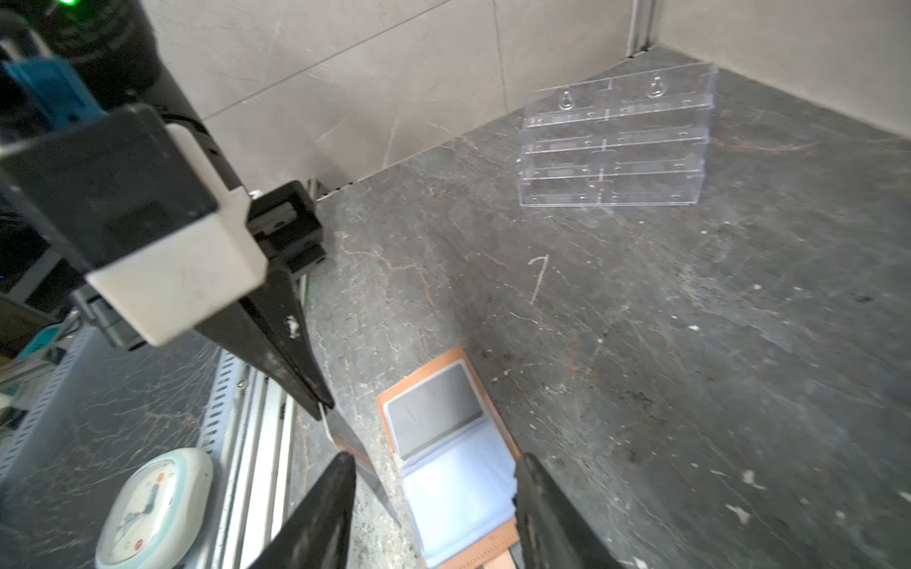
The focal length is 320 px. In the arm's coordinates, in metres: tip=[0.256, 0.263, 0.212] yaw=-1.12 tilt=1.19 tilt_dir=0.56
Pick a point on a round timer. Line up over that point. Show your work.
Round timer: pixel (153, 508)
Where the gripper would land: (504, 532)
Gap right in the image ≈ -0.334 m
Gap up in the image ≈ 0.025 m
Image right, in the arm's axes = (cos(yaw), sin(yaw)) = (cos(-1.12), sin(-1.12)) = (0.436, -0.900)
Image up, in the arm's axes = (-sin(yaw), cos(yaw)) = (0.900, 0.436)
Move = gap right * image right + gap up * image up = -0.334 * (0.436, -0.900) + 0.025 * (0.900, 0.436) = (-0.123, 0.312) m
Goal = tip + move = (0.256, 0.263) + (-0.123, 0.312) = (0.133, 0.575) m
Distance to move = sqrt((-0.123)^2 + 0.312^2) = 0.335 m
Lined up to begin with (within 0.02 m)? 0.335 >= 0.02, so no
